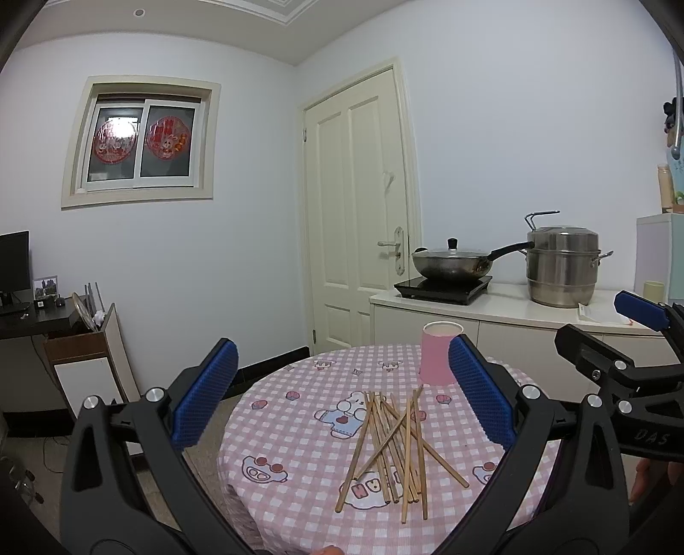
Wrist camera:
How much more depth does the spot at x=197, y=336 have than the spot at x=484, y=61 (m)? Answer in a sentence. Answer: I'd say 0.57 meters.
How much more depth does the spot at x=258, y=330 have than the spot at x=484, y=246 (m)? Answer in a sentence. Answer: I'd say 0.70 meters.
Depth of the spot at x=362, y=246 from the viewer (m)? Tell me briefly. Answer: Roughly 1.57 meters from the viewpoint.
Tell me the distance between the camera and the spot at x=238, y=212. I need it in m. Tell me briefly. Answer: Roughly 1.63 meters.
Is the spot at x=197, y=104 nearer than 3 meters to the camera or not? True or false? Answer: true
